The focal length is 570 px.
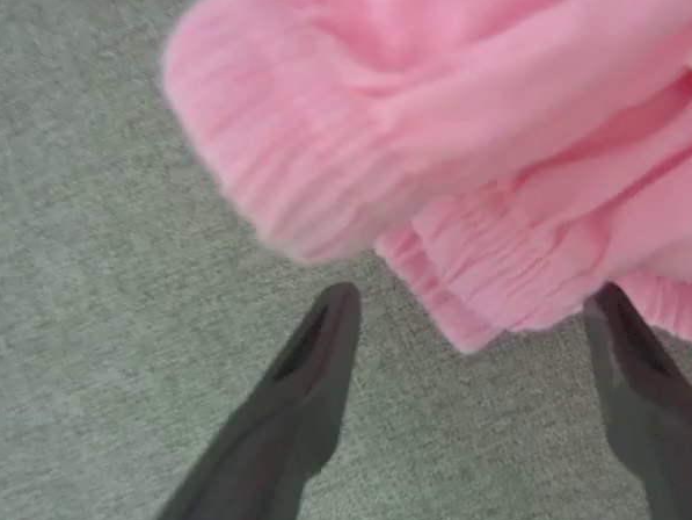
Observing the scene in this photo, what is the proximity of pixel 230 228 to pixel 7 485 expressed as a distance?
7.4 centimetres

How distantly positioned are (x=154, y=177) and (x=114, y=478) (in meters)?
0.065

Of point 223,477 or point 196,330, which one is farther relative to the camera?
point 196,330

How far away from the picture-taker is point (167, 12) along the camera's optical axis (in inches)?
5.19

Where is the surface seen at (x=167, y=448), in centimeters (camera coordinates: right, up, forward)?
(-3.6, -4.0, 13.6)

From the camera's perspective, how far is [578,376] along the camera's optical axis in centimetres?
11.7

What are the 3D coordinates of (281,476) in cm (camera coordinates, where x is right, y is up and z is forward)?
(-0.7, -2.6, 7.5)

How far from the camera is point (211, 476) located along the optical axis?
7.3 cm

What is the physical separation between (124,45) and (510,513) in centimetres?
13.2

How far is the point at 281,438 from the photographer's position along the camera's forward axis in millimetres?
78

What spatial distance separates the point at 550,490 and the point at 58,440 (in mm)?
106

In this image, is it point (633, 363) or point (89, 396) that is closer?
point (633, 363)

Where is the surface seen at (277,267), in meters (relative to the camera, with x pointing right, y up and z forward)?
(-0.014, -0.001, 0.128)

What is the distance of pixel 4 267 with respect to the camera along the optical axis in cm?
14.0

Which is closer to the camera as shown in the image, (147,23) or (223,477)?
(223,477)

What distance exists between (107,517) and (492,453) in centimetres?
8.4

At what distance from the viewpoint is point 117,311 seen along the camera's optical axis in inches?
5.34

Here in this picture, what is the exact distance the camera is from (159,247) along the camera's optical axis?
133mm

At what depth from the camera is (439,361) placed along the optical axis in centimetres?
12.4

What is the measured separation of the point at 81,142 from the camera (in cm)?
13.6

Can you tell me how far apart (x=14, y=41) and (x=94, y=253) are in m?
0.051
